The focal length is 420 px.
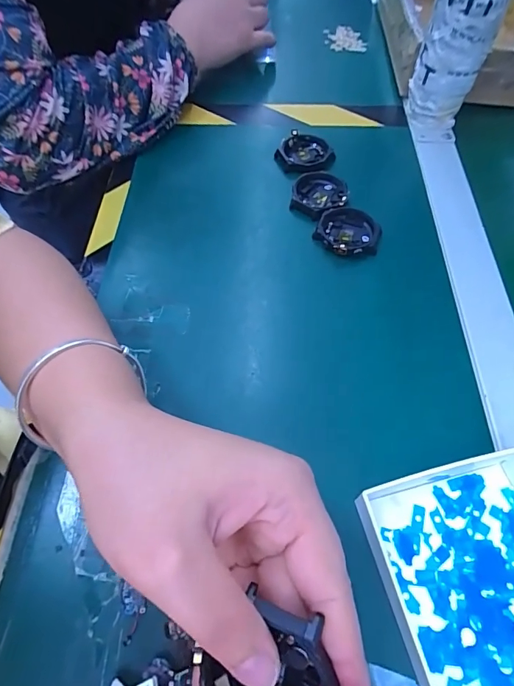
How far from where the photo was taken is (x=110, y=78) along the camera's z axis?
0.391 metres

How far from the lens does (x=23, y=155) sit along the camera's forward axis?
362mm

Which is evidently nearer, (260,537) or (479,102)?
(260,537)

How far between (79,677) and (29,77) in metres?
0.418

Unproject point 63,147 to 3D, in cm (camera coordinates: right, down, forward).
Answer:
(-17.7, -18.0, 37.8)

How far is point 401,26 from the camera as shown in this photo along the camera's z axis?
1.590ft

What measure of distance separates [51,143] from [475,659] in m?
0.473

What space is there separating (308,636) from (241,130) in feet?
1.473

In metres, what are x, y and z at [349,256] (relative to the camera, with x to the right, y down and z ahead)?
(0.078, -0.073, 0.346)

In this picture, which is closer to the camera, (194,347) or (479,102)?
(194,347)

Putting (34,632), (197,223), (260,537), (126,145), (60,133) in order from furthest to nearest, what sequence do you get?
1. (197,223)
2. (126,145)
3. (60,133)
4. (34,632)
5. (260,537)

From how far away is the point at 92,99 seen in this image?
37.7cm

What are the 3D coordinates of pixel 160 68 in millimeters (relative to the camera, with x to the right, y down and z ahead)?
(-97, -276, 412)

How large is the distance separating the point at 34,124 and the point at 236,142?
7.72 inches

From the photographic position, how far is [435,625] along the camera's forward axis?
0.710 ft

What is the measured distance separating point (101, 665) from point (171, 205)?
1.276ft

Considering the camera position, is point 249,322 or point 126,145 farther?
point 126,145

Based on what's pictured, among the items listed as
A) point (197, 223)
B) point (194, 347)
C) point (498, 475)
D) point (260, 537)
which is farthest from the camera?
point (197, 223)

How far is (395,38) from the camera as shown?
49.2 cm

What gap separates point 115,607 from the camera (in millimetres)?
224

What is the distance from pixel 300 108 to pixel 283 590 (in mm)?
474

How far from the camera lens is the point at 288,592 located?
0.152 meters

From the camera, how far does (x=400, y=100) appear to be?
0.470 meters
